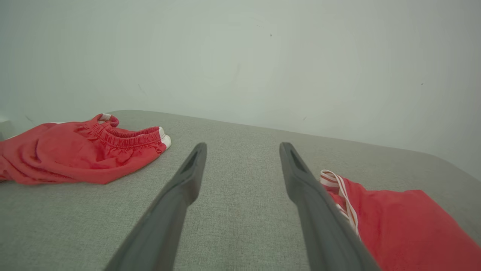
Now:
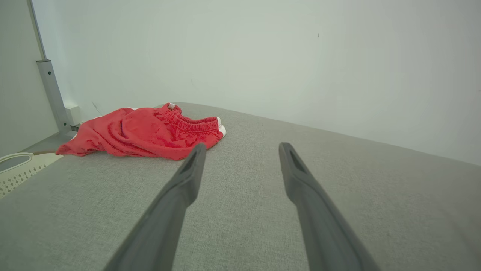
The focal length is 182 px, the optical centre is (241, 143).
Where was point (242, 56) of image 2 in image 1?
[193, 57]
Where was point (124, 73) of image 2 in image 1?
[61, 80]
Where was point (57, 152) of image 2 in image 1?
out of view
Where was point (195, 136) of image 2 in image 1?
[130, 151]
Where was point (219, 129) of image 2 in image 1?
[162, 141]
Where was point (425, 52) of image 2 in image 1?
[368, 51]
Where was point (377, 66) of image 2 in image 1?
[327, 65]
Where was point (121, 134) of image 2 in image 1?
[34, 157]
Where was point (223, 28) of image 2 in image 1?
[169, 28]
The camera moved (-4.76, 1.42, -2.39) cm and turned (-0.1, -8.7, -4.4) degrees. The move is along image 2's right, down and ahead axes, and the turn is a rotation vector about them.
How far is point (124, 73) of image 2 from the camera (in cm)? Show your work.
In image 1: (61, 80)
Lens distortion: too large to triangulate
Depth by eye ≈ 72.1 cm
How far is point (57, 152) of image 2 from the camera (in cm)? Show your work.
In image 1: out of view, so can't triangulate
Depth by eye ≈ 32.1 cm
